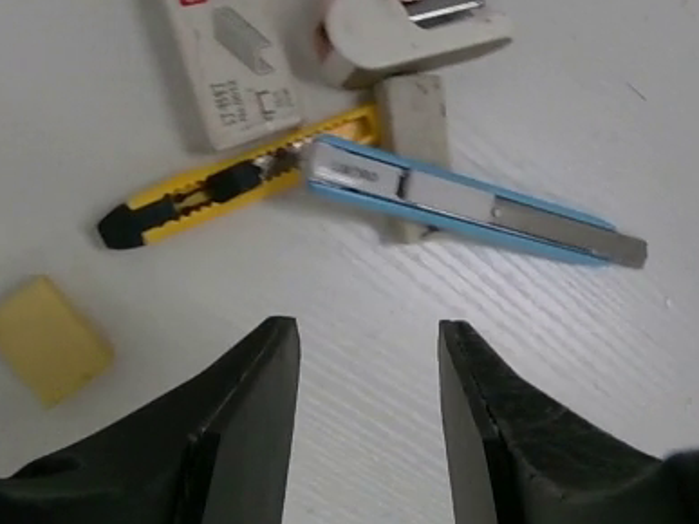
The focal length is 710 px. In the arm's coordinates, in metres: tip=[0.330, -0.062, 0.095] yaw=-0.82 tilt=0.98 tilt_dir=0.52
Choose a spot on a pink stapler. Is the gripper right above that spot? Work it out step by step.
Pink stapler: pixel (407, 11)
Going straight down, the gripper lands at: (291, 318)
Error right in the image ≈ 0.031 m
Error up in the image ≈ 0.095 m
Image right, in the arm's axes = (cos(yaw), sin(yaw)) = (cos(-0.82), sin(-0.82)) = (0.682, -0.731)
Image up, in the arm's axes = (-sin(yaw), cos(yaw)) = (0.731, 0.682)
Move = error right × image right + error up × image up = 0.031 × (0.682, -0.731) + 0.095 × (0.731, 0.682) = (0.091, 0.042) m
Target = tip + move = (0.330, -0.062) + (0.091, 0.042) = (0.421, -0.020) m
Length of the move = √(0.091² + 0.042²) = 0.100 m
Lined up (within 0.02 m)? 0.100 ≥ 0.02, so no
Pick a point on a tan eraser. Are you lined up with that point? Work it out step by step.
Tan eraser: pixel (33, 327)
Going straight down, the gripper lands at: (291, 318)
Error right in the image ≈ -0.075 m
Error up in the image ≈ -0.001 m
Image right, in the arm's axes = (cos(yaw), sin(yaw)) = (cos(-0.82), sin(-0.82)) = (0.682, -0.731)
Image up, in the arm's axes = (-sin(yaw), cos(yaw)) = (0.731, 0.682)
Move = error right × image right + error up × image up = -0.075 × (0.682, -0.731) + (-0.001) × (0.731, 0.682) = (-0.052, 0.054) m
Target = tip + move = (0.330, -0.062) + (-0.052, 0.054) = (0.278, -0.008) m
Length of the move = √((-0.052)² + 0.054²) = 0.075 m
Lined up (within 0.02 m)? 0.075 ≥ 0.02, so no
